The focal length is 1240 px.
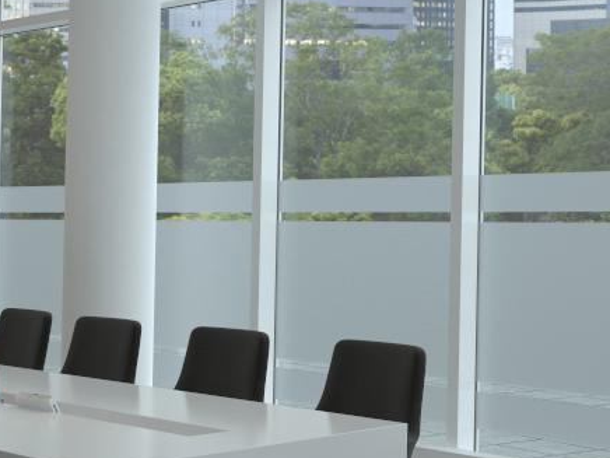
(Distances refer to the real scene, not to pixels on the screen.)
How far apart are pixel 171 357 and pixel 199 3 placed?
263cm

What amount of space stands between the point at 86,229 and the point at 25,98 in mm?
2309

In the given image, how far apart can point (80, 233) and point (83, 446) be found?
4.88 metres

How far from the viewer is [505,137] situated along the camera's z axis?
24.4 ft

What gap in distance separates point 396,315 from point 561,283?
1.15 m

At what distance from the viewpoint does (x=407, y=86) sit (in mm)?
7902

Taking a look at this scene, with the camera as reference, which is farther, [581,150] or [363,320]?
[363,320]

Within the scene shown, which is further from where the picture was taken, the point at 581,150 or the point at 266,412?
the point at 581,150

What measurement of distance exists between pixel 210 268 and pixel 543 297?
104 inches

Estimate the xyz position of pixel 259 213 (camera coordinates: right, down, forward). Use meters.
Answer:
(-0.31, -0.10, 8.46)

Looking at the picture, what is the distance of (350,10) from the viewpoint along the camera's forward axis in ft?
26.9

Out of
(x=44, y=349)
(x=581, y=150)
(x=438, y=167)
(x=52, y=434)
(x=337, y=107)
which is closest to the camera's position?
(x=52, y=434)

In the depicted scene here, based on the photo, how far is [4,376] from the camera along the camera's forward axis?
5.52 metres

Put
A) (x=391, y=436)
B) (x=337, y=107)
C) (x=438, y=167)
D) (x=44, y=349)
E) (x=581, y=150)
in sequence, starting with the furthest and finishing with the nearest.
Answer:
(x=337, y=107), (x=438, y=167), (x=581, y=150), (x=44, y=349), (x=391, y=436)

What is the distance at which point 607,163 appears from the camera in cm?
702

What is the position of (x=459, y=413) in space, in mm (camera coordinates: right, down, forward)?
(890, 1079, 7429)

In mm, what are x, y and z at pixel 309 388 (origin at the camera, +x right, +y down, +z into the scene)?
(27, 1064, 8354)

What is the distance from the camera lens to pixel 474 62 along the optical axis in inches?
296

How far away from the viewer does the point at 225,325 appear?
8.85m

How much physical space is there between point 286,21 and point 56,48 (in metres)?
2.45

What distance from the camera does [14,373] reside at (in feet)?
18.5

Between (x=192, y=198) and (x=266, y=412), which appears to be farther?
(x=192, y=198)

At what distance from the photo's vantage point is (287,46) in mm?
8550
